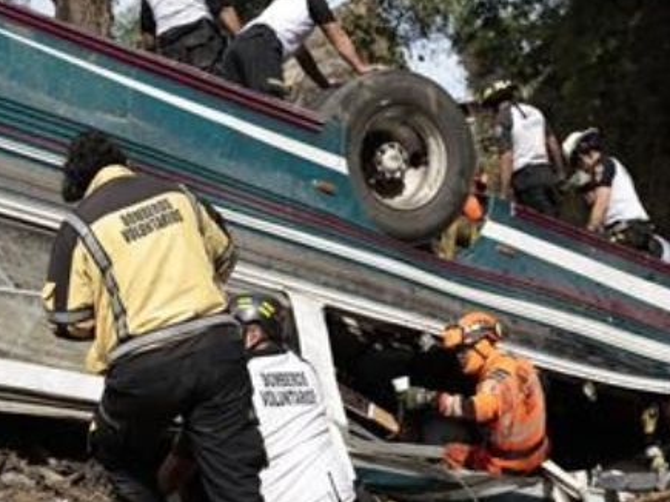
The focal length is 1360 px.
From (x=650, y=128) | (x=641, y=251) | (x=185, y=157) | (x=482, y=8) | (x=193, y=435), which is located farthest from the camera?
(x=482, y=8)

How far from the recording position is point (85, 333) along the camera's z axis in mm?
4181

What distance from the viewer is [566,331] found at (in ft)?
21.3

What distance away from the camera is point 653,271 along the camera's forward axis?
23.5 ft

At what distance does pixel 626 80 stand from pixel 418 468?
38.6 ft

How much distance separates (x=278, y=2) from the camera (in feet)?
21.8

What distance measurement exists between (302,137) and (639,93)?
11.5m

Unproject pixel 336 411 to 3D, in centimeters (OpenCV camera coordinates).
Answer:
(1, 62, 521)

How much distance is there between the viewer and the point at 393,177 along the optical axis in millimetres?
6062

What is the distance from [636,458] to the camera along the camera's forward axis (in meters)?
7.43

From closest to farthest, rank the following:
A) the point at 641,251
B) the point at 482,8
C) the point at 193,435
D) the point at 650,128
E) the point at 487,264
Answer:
the point at 193,435, the point at 487,264, the point at 641,251, the point at 650,128, the point at 482,8

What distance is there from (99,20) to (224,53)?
580cm

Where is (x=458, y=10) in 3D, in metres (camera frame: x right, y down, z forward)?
(2.21, -4.33, 24.48)

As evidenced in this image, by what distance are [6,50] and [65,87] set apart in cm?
25

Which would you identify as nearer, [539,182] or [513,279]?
[513,279]

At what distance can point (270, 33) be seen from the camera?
6.39 m

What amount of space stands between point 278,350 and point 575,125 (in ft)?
43.9

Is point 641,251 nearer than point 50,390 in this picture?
No

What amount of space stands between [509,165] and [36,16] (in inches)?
155

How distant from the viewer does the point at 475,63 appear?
2203cm

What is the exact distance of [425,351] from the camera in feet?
19.6

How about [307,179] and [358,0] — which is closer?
[307,179]

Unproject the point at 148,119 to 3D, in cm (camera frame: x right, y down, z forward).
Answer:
(-70, -50, 514)
